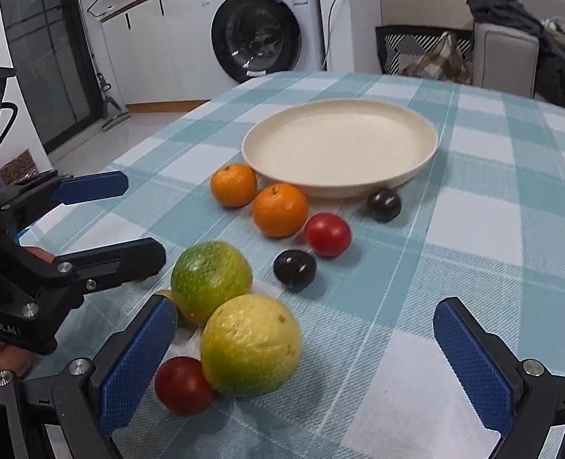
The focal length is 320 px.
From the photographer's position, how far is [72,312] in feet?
0.686

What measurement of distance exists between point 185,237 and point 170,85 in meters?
1.950

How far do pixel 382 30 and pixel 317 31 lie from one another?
497mm

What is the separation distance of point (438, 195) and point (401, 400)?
0.583 ft

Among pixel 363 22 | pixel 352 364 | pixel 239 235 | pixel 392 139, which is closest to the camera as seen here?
pixel 352 364

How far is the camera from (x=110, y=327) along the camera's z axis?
19.5 cm

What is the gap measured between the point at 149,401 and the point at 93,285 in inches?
3.27

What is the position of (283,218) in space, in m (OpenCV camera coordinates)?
(0.001, -0.008, 0.221)

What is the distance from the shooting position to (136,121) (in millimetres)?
2090

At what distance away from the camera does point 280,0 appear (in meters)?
1.051

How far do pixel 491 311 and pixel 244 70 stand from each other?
4.813ft

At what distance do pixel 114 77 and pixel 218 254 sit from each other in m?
2.603

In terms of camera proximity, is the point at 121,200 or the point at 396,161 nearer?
the point at 396,161

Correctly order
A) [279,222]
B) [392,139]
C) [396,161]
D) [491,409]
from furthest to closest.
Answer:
[392,139] > [396,161] > [279,222] > [491,409]

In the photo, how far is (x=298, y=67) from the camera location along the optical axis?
4.095ft

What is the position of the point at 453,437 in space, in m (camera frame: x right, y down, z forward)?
(0.080, 0.103, 0.111)

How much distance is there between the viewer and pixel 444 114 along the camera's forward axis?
0.369 metres

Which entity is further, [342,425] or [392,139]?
[392,139]

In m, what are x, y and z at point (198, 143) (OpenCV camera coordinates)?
(-0.114, -0.114, 0.401)

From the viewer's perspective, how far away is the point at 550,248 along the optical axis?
6.93 inches

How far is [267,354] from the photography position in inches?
4.94

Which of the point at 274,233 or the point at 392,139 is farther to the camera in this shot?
the point at 392,139

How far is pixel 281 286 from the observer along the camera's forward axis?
0.204 metres
